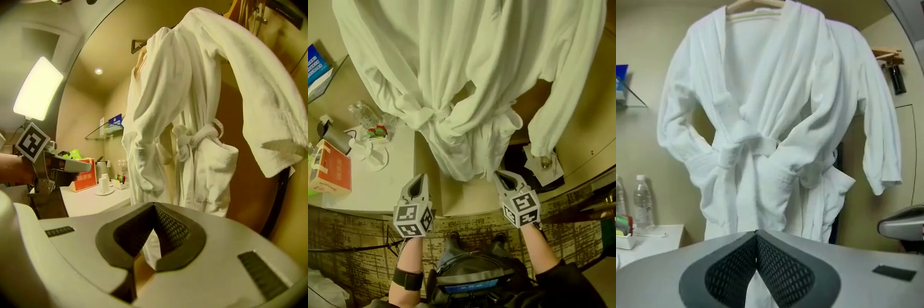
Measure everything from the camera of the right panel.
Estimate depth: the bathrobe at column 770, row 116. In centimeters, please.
27.3 centimeters.
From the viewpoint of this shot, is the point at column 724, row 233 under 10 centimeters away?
No.
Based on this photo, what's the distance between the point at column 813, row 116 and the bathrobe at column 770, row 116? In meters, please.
0.088 meters.
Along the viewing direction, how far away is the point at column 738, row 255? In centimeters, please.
7.3 centimeters.
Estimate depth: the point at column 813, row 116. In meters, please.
0.223 meters.
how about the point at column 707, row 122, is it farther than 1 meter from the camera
No.
